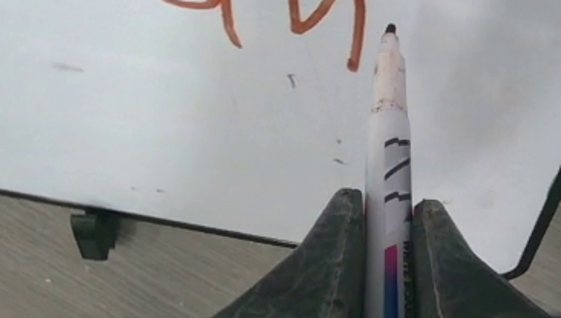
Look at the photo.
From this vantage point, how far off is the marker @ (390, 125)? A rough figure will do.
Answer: 6 inches.
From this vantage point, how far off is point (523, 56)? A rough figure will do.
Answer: 8 inches.
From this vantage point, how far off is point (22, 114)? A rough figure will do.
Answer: 12 inches.
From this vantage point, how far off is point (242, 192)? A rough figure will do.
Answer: 13 inches.
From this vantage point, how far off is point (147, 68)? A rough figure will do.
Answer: 10 inches.
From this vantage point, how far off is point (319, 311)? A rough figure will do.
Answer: 3 inches.
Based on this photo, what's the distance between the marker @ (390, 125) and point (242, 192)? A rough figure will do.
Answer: 7 inches.
